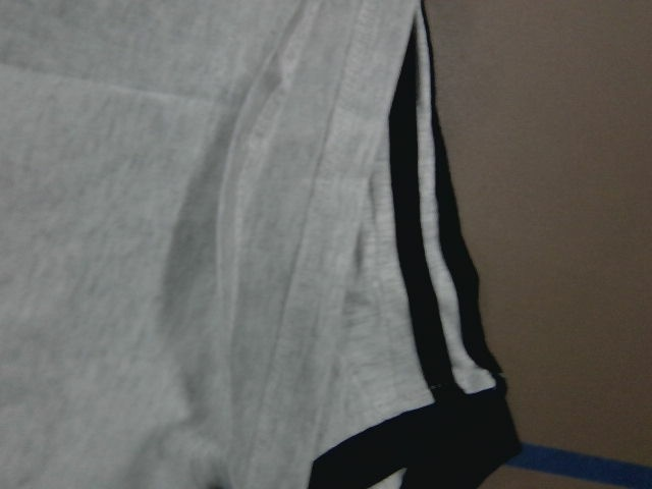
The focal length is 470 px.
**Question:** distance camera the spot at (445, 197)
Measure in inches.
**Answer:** 7.6 inches

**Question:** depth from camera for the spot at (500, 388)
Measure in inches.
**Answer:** 7.2 inches

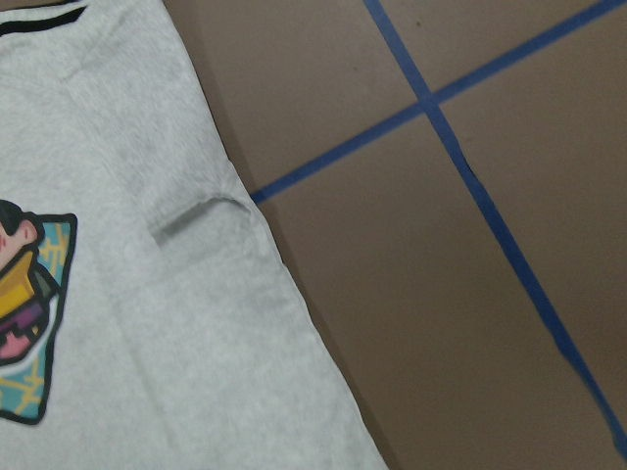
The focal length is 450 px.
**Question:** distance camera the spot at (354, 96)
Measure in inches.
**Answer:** 13.3 inches

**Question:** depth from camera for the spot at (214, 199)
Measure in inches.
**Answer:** 13.9 inches

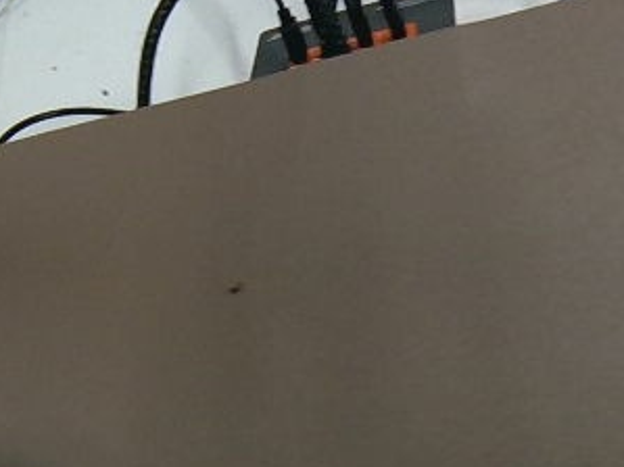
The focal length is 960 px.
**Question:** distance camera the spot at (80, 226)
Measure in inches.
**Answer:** 12.7 inches

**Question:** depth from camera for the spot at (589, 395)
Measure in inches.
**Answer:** 9.3 inches

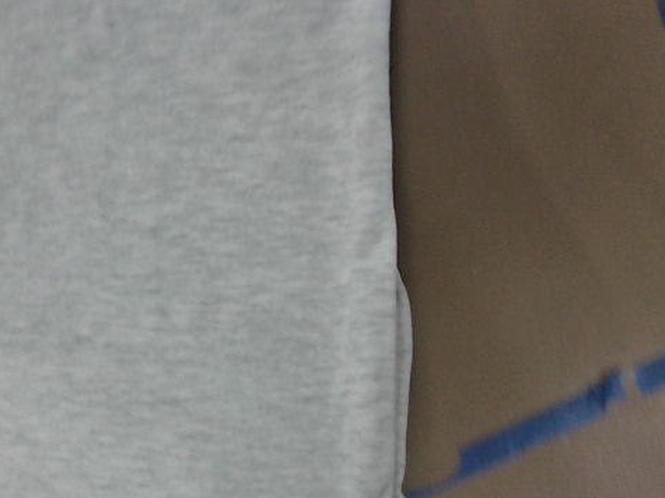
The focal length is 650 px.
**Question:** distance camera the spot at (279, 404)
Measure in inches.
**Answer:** 8.1 inches

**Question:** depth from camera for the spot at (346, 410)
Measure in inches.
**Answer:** 7.8 inches

